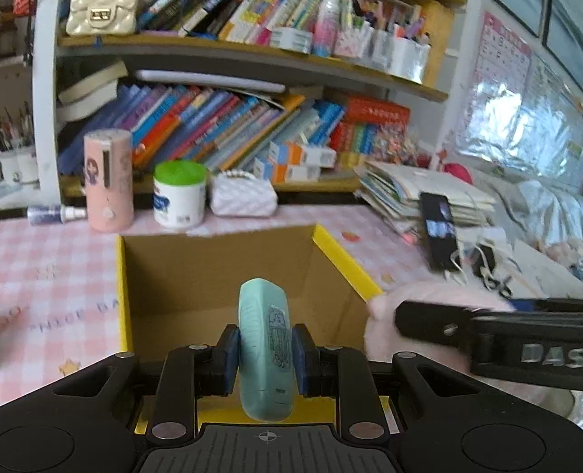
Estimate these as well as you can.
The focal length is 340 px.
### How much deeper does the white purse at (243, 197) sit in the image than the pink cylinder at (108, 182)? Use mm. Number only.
147

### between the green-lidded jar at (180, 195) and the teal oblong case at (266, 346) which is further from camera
green-lidded jar

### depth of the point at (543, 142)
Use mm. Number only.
1656

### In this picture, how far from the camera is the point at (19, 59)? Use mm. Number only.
406

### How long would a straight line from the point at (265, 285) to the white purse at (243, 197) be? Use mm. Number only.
480

